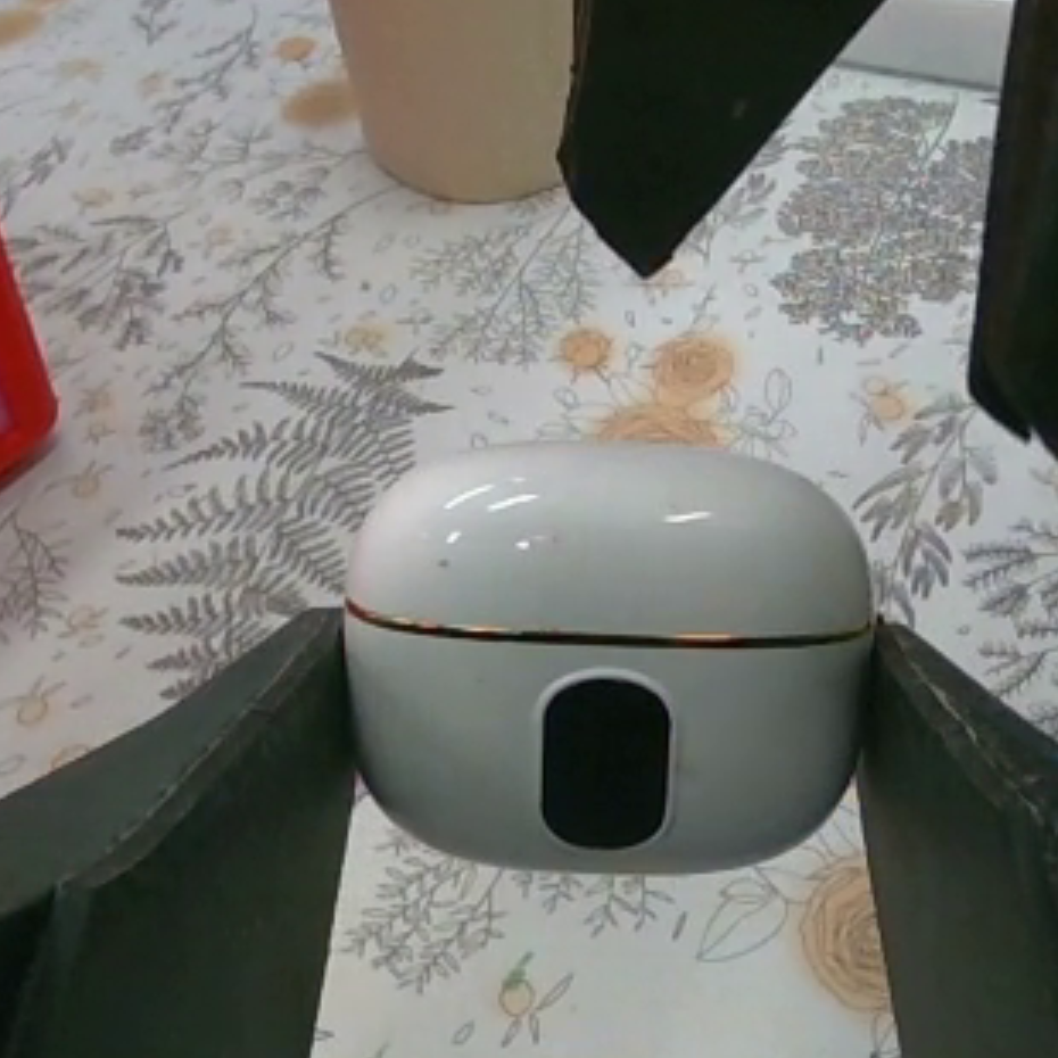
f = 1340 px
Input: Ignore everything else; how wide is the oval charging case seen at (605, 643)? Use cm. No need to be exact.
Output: 5 centimeters
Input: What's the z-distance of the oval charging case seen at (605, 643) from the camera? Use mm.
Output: 126 millimeters
